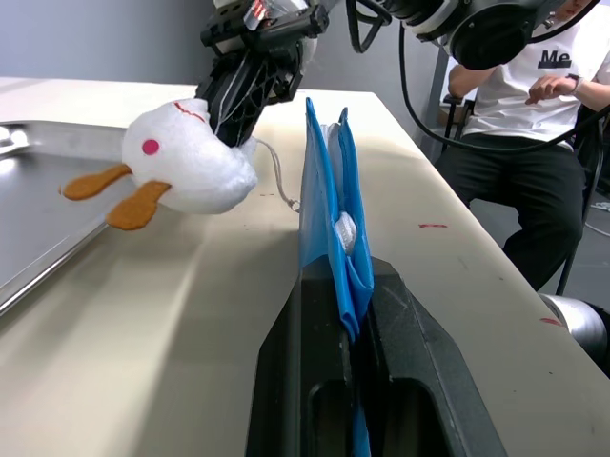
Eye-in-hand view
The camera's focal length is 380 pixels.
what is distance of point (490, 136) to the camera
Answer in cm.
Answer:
~112.9 cm
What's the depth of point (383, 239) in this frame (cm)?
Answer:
~25.0 cm
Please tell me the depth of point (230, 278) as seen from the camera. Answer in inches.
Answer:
~8.1 in
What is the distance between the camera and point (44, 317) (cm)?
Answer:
~17.6 cm
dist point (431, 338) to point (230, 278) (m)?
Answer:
~0.155 m
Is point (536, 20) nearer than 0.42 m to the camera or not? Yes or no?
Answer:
Yes
